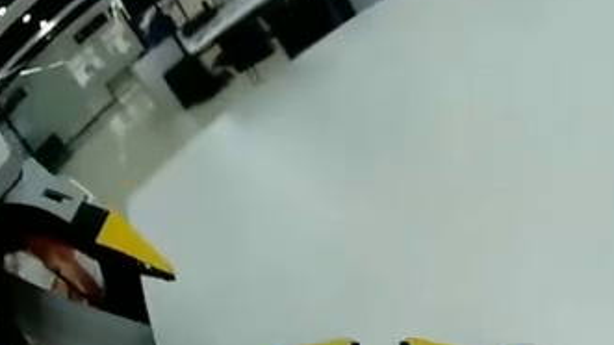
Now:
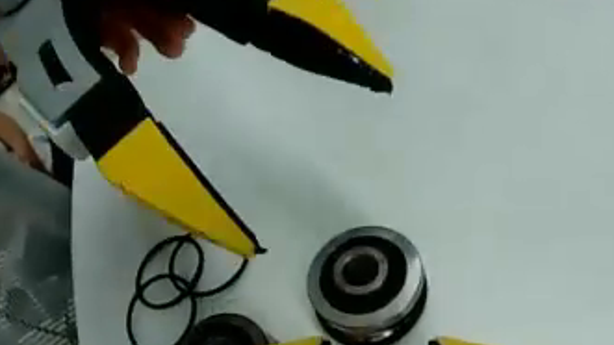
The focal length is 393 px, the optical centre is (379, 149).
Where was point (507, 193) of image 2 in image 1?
[612, 271]
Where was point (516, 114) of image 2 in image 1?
[598, 185]
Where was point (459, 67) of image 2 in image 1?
[529, 144]
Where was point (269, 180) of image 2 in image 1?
[376, 300]
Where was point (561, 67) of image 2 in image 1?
out of view
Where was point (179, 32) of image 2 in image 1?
moved
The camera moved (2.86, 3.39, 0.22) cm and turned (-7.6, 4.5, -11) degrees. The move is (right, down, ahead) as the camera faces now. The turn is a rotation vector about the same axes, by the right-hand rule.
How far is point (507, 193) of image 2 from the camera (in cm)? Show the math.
Match in image 1: (612, 271)
Lens distortion: too large to triangulate
Estimated depth ≈ 16.4 cm
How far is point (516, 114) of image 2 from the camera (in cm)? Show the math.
Match in image 1: (598, 185)
Lens distortion: too large to triangulate
Estimated depth ≈ 20.0 cm
